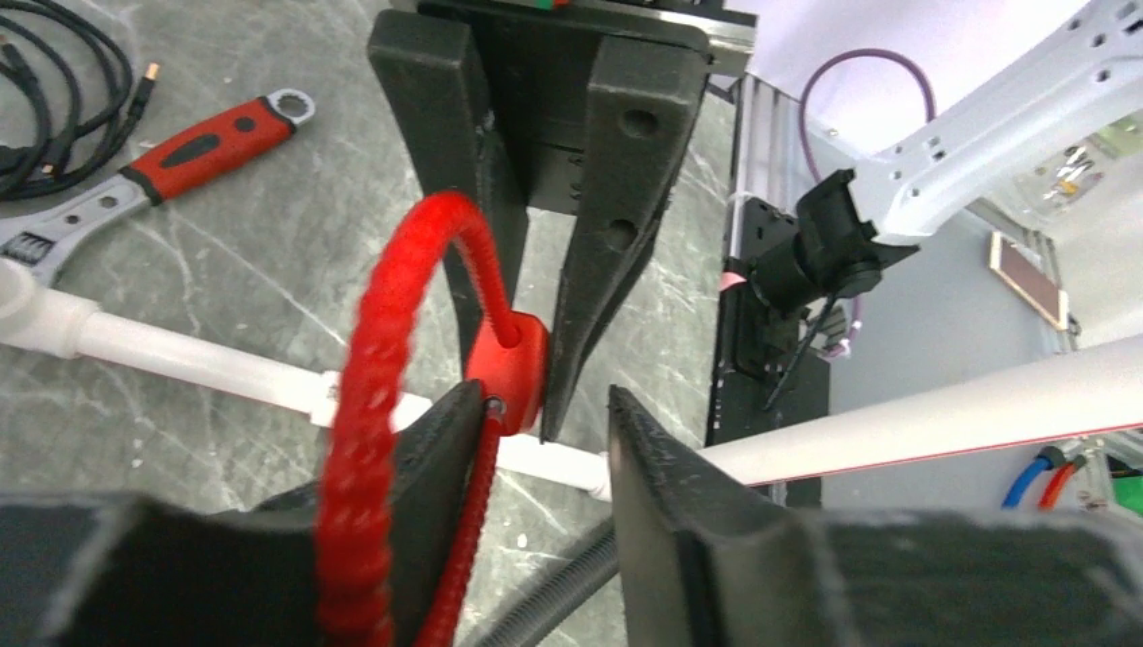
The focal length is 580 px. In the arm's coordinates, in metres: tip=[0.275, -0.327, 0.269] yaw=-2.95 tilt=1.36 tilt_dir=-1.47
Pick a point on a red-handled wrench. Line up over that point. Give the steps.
Red-handled wrench: pixel (175, 155)
Going straight down, the gripper lands at: (536, 403)
Gap right in the image ≈ -0.173 m
Gap up in the image ≈ 0.206 m
Image right, in the arm's axes = (cos(yaw), sin(yaw)) = (cos(-2.95), sin(-2.95)) = (-0.982, -0.190)
Image up, in the arm's axes = (-sin(yaw), cos(yaw)) = (0.190, -0.982)
Move = gap right × image right + gap up × image up = -0.173 × (-0.982, -0.190) + 0.206 × (0.190, -0.982) = (0.209, -0.169) m
Target = tip + move = (0.275, -0.327) + (0.209, -0.169) = (0.484, -0.496) m
Distance to move = √(0.209² + (-0.169)²) = 0.269 m
Lined up already (within 0.02 m)? 0.269 ≥ 0.02, so no
